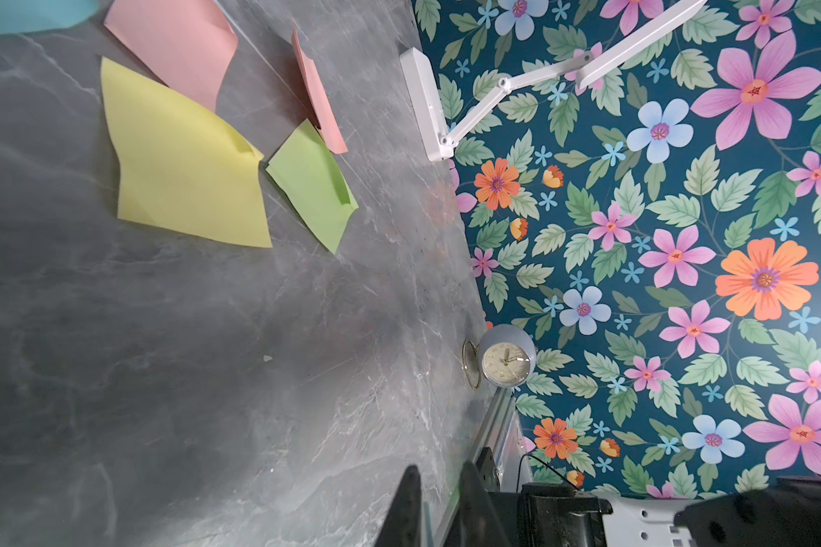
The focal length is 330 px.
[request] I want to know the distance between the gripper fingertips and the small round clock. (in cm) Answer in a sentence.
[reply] The distance from the fingertips to the small round clock is 38.8 cm.
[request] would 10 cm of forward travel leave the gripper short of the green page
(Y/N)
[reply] Y
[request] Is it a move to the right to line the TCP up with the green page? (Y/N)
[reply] N
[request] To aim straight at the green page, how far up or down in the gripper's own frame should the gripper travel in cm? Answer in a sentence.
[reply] In the gripper frame, the vertical correction needed to align with the green page is 5.5 cm up.
